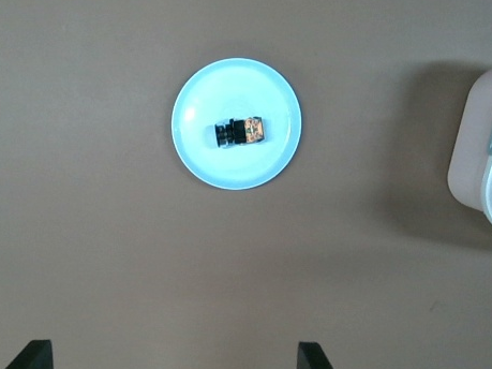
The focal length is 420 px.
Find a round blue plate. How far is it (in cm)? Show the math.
Position in the image: (237, 89)
Endpoints: (236, 58), (236, 189)
Span in the image = 189 - 58 = 131 px
True span ~ 18.5 cm
Depth = focal length * true span / span in the image = 420 * 18.5 / 131 = 59.3 cm
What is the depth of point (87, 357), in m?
0.69
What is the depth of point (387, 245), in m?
0.63
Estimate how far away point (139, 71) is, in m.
0.61
